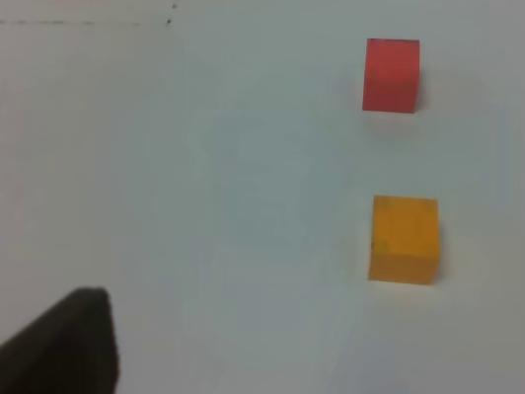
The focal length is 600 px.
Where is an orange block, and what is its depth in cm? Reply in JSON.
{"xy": [406, 241], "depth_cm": 35.6}
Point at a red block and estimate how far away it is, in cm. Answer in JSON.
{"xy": [393, 60], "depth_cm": 44.5}
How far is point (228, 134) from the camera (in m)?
0.452
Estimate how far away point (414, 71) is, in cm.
43.8
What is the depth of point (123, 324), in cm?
35.9
